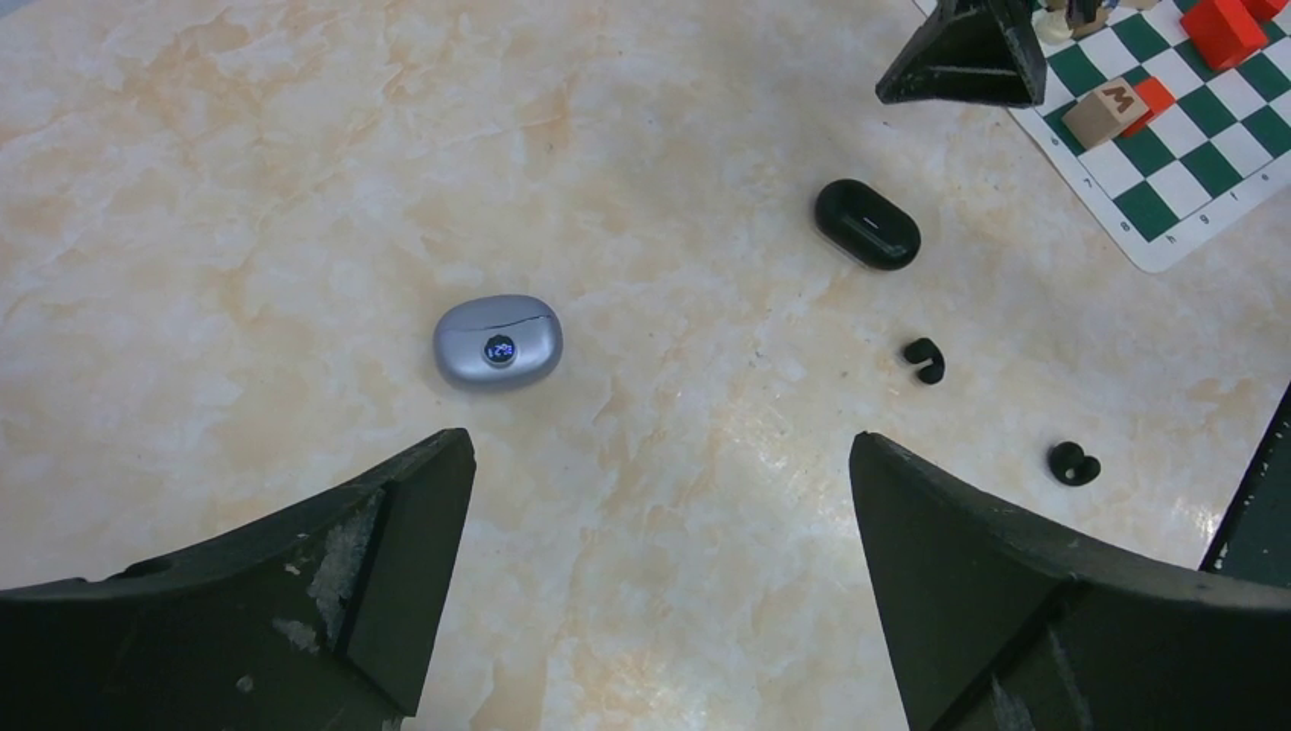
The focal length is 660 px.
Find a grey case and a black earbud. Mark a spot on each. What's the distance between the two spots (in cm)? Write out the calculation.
Grey case: at (509, 319), depth: about 32.5 cm
Black earbud: at (1074, 468), depth: about 36.9 cm
Offset in the image plane: about 31.9 cm
Depth offset = 36.9 - 32.5 = 4.4 cm
Total distance = sqrt(offset in the image plane^2 + depth offset^2) = sqrt(31.9^2 + 4.4^2) = 32.2 cm
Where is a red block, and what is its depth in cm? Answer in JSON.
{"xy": [1226, 37], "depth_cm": 48.3}
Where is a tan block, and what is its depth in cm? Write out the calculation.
Position in the image: (1109, 110)
Edges: (1089, 93), (1119, 133)
Apparent span = sqrt((1119 - 1089)^2 + (133 - 93)^2) = 50 px
True span: about 3.3 cm
Distance from the camera = focal length * true span / apparent span = 660 * 3.3 / 50 = 43.6 cm
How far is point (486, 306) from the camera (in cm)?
32.7
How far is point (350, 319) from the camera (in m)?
0.34
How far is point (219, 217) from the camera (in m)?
0.35
